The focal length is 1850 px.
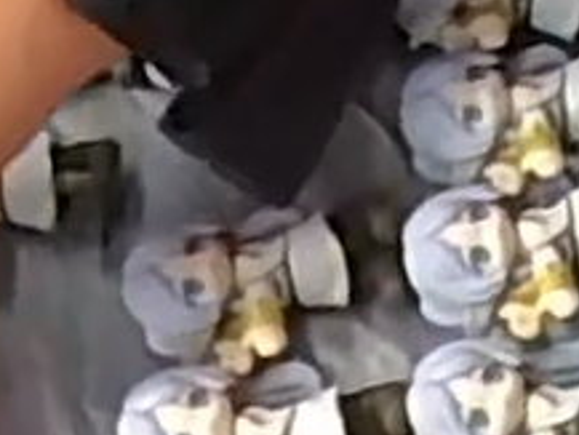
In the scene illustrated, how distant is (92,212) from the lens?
461 mm

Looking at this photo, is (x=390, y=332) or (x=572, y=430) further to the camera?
(x=390, y=332)

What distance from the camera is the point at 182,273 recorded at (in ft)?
1.398

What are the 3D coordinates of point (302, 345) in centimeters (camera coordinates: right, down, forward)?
(0.3, 3.0, 43.6)

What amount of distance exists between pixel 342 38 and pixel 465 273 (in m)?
0.060

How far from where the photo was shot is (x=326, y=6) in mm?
392

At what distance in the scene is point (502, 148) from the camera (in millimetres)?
430

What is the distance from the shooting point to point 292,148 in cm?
40.4

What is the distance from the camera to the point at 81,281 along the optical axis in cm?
45.9

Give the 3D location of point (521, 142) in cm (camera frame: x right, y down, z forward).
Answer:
(5.3, -1.7, 42.4)

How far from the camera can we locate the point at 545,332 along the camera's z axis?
0.414 meters

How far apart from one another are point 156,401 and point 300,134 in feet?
0.219

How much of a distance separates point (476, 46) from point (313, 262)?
65mm

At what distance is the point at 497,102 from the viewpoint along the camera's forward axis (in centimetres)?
42.7

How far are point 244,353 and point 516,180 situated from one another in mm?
74

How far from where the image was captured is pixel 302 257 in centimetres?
43.1

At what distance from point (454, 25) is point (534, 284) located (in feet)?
0.244

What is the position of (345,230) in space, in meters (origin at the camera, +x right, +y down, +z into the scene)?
(0.013, 0.003, 0.436)
